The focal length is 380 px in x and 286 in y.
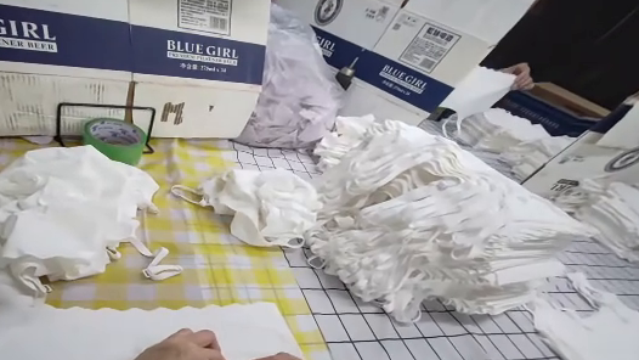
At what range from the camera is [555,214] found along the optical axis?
0.543m

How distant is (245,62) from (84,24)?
26.8 cm

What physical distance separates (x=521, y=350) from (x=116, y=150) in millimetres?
713

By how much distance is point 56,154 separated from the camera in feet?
1.376

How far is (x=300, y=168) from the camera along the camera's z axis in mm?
831

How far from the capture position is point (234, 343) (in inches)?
13.89

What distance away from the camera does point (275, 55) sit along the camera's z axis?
2.563 feet

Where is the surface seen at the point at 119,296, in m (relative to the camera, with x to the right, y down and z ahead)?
(-0.210, 0.162, 0.353)

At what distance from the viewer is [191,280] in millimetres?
419

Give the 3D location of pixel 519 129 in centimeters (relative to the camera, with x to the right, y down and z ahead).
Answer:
(65.0, -20.5, 159.1)

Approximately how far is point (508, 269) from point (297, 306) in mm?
260

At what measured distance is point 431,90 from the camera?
1.085 m

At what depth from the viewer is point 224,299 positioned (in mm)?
412

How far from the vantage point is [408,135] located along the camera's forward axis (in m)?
0.581

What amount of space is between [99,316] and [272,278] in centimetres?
22.5

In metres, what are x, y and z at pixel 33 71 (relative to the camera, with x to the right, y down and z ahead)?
(-0.375, -0.195, 0.480)
